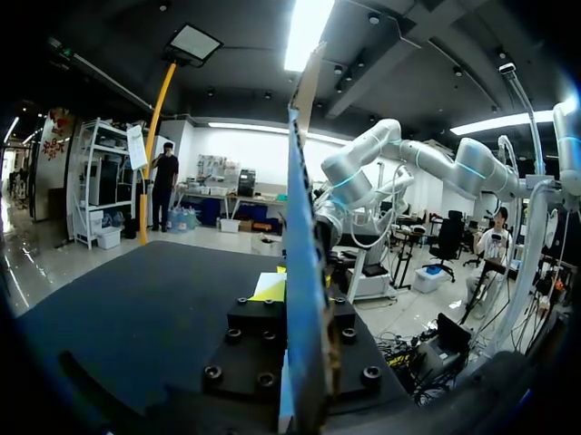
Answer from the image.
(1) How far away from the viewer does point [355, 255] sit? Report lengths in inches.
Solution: 83.3 in
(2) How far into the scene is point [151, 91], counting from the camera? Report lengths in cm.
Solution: 266.1 cm
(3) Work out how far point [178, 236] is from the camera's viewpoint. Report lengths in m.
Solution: 3.027 m
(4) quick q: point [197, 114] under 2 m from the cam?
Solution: no
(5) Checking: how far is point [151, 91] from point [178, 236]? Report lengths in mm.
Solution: 3238 mm
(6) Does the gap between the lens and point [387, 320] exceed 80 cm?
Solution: yes
